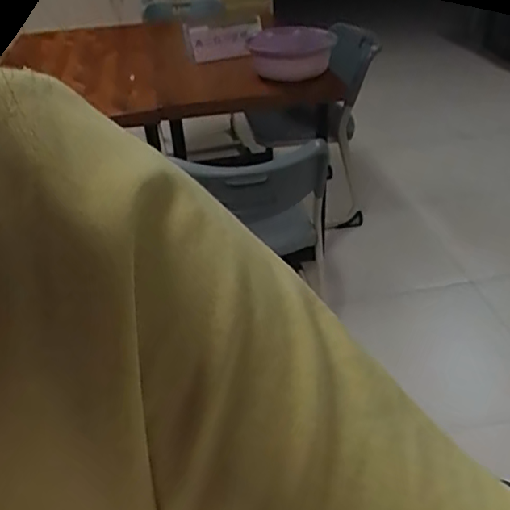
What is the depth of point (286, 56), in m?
1.71
